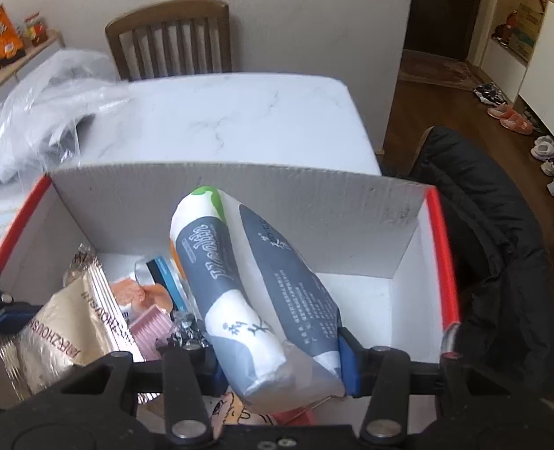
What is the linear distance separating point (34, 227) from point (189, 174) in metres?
0.126

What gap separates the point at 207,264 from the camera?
10.9 centimetres

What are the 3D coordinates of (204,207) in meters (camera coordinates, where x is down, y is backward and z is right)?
(-0.007, -0.130, -0.029)

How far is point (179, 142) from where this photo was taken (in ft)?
1.292

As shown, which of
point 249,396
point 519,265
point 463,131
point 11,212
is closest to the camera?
point 249,396

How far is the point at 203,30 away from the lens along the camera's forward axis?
983 mm

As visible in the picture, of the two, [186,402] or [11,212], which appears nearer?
[186,402]

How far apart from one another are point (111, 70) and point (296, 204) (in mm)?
403

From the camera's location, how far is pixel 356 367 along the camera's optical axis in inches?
3.55

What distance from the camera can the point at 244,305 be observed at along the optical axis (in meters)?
0.097

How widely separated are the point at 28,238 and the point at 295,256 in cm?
19.4

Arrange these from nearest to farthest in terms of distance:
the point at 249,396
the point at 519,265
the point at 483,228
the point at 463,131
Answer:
the point at 249,396 < the point at 519,265 < the point at 483,228 < the point at 463,131

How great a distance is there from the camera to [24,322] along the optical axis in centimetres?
13.1

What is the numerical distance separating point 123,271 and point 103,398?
0.235 metres

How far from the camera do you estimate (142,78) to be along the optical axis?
3.631ft

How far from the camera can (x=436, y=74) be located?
7.082 feet

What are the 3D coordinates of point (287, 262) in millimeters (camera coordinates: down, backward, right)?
(14, -124, 4)

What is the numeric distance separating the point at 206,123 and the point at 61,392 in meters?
0.401

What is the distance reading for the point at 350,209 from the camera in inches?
8.08

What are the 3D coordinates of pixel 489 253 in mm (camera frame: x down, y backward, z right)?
(22, -259, 196)

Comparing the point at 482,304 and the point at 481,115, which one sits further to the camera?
the point at 481,115

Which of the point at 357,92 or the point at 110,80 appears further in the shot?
the point at 357,92

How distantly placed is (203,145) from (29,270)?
0.251 meters
